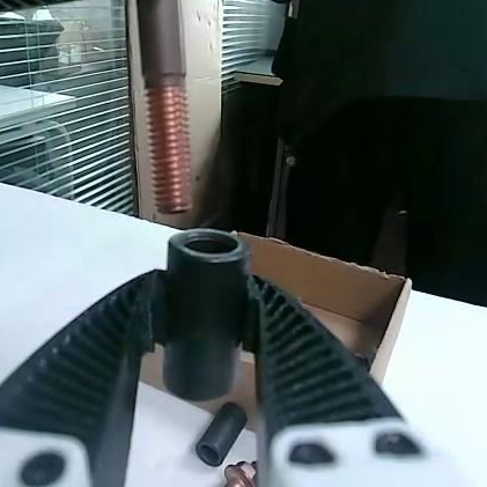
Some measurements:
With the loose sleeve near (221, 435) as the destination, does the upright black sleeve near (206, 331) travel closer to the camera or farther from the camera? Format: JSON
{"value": "farther"}

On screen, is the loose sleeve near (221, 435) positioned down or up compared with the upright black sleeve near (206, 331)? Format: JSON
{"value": "down"}

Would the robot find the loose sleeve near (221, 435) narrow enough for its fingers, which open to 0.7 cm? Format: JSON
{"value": false}

